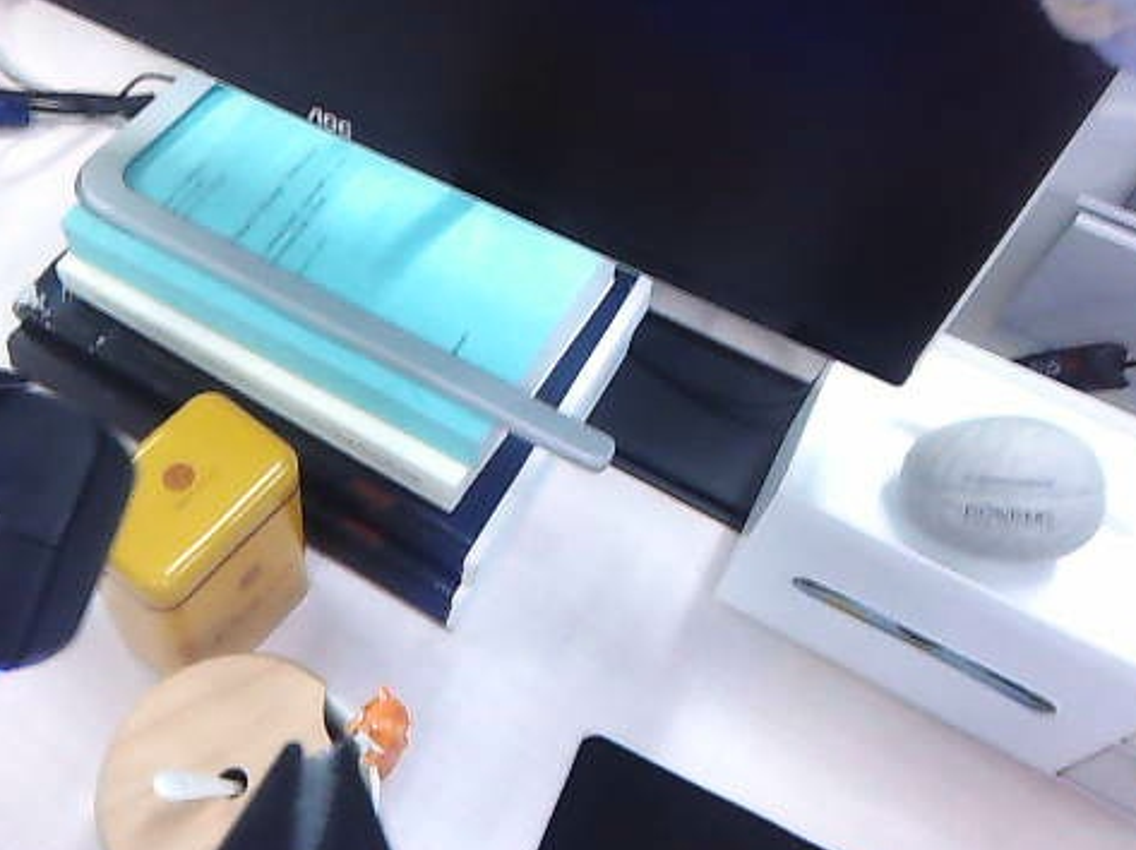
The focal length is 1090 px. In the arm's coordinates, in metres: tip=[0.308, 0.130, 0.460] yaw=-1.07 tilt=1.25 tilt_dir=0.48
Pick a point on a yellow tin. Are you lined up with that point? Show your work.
Yellow tin: pixel (207, 495)
Where the gripper would land, going straight down: below the image
Gap right in the image ≈ -0.067 m
Gap up in the image ≈ 0.200 m
Image right, in the arm's axes = (cos(yaw), sin(yaw)) = (cos(-1.07), sin(-1.07)) = (0.480, -0.877)
Image up, in the arm's axes = (-sin(yaw), cos(yaw)) = (0.877, 0.480)
Move = gap right × image right + gap up × image up = -0.067 × (0.480, -0.877) + 0.200 × (0.877, 0.480) = (0.143, 0.155) m
Target = tip + move = (0.308, 0.130) + (0.143, 0.155) = (0.451, 0.285) m
Distance to move = √(0.143² + 0.155²) = 0.211 m
Lined up (within 0.02 m)? 0.211 ≥ 0.02, so no
